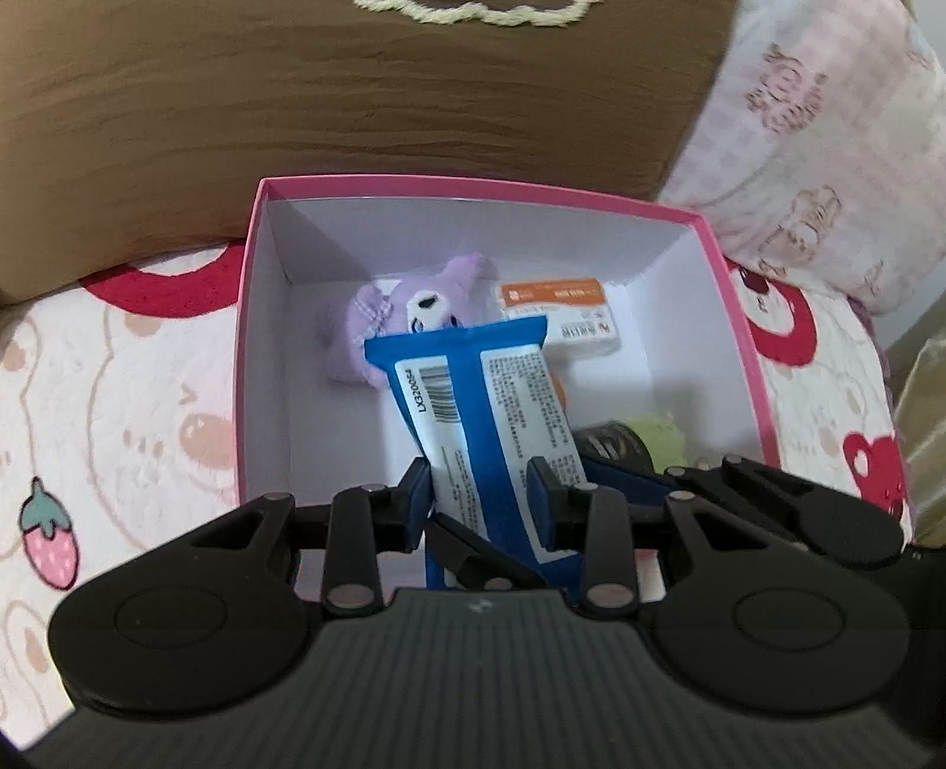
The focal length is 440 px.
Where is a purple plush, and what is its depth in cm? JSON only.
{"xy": [421, 303], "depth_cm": 26.5}
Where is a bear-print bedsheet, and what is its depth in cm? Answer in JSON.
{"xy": [116, 372], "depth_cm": 23.3}
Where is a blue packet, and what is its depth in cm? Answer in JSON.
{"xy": [474, 393], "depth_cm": 17.2}
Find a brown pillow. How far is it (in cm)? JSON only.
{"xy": [146, 118], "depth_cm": 17.5}
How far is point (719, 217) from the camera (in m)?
0.37
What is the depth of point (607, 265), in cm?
32.6
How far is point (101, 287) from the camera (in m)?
0.24
